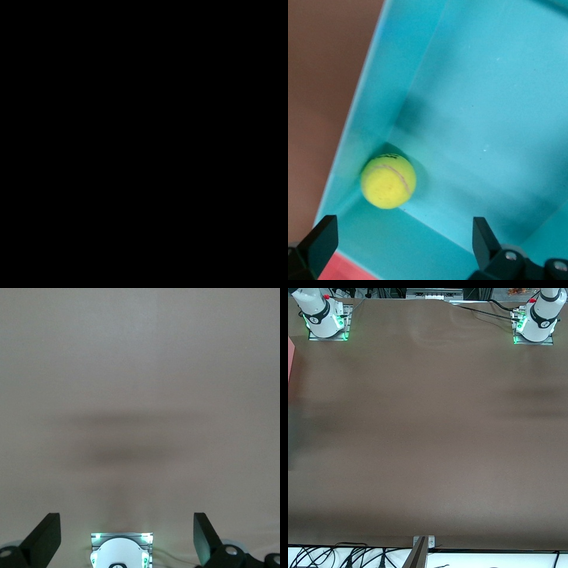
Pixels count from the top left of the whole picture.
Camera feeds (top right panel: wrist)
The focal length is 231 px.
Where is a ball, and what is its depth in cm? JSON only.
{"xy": [388, 182], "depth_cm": 26.2}
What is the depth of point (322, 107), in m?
0.32
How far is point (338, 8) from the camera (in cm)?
26.0
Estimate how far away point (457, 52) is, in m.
0.24
